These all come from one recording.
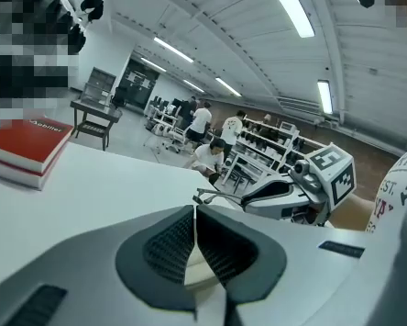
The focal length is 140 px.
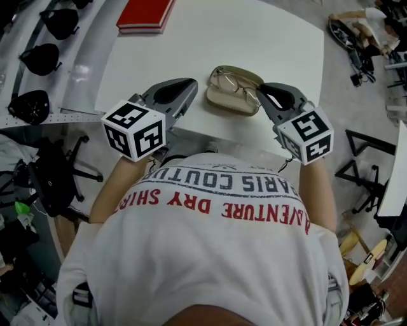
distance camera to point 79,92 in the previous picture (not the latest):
3.12 meters.
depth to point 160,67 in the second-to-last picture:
3.96 meters.
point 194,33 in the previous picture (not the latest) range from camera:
2.35 meters.
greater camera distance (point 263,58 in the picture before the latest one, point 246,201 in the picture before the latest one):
Point 263,58 in the picture before the latest one.
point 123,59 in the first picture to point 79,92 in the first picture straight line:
1.83 meters.
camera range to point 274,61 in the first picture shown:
2.33 meters.
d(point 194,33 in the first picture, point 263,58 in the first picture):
1.72 meters.
